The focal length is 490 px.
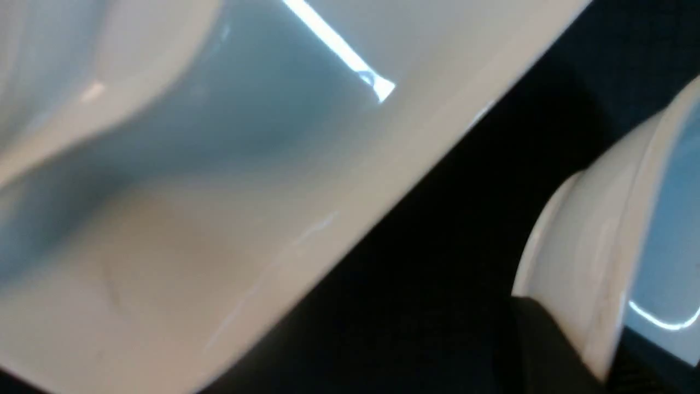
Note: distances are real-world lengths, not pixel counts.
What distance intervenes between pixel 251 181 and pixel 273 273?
0.099 feet

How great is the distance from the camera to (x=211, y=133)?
0.14 meters

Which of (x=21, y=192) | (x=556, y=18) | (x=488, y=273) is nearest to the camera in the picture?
(x=21, y=192)

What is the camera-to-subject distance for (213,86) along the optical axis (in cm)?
14.1

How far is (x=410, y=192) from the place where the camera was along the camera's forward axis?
0.17m

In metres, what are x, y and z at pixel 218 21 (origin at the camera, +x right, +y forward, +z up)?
(-0.039, 0.136, 0.050)

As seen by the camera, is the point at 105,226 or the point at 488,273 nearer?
the point at 105,226

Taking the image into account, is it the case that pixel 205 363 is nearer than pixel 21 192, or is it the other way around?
pixel 21 192

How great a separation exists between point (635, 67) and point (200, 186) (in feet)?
0.51

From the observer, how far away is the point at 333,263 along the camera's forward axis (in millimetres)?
167

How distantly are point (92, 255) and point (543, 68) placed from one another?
15.5 centimetres

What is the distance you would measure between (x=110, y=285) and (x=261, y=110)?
0.07m

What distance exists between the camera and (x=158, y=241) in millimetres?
152

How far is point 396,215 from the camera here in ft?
0.56

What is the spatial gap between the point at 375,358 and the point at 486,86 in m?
0.10

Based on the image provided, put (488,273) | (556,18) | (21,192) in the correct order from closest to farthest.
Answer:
(21,192), (556,18), (488,273)

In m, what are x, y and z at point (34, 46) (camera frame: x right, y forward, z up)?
(-0.083, 0.127, 0.041)

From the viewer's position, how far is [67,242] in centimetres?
14.5

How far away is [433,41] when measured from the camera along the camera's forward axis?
0.15 metres

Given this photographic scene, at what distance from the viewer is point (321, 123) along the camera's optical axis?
0.15 m

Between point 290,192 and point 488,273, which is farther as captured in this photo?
point 488,273

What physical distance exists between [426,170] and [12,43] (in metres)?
0.12

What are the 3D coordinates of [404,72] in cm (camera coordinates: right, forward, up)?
(1.3, 15.2, 4.1)
